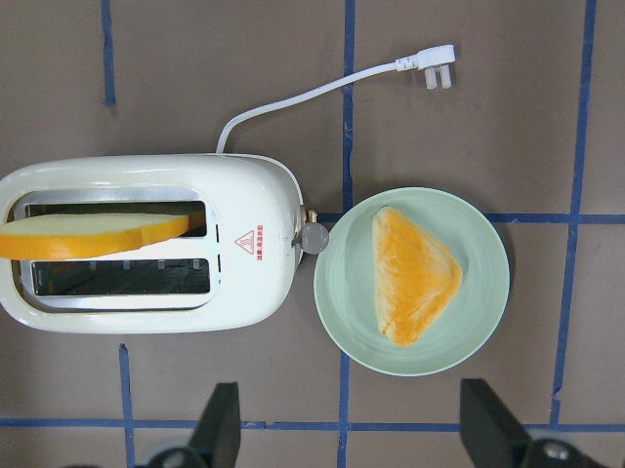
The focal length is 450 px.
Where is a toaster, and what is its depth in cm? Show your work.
Position in the image: (220, 277)
Endpoints: (153, 155), (153, 332)
Size in pixels = 332 - 155 = 177 px
Real size ≈ 12.8 cm
Distance = focal length * real size / size in pixels = 450 * 12.8 / 177 = 32.5 cm
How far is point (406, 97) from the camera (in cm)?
45.3
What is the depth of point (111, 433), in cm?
51.7
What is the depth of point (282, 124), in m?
0.46
